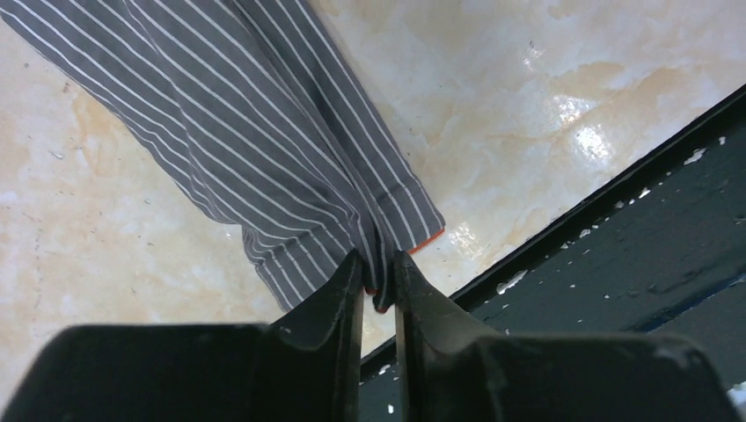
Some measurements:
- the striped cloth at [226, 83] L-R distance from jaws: left 0.061 metres
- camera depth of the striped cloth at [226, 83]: 0.151 metres
